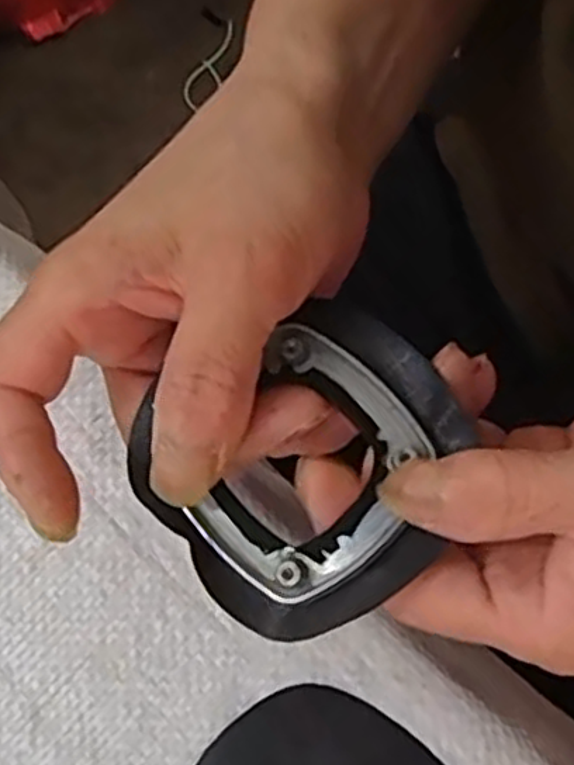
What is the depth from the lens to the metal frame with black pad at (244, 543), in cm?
21.3
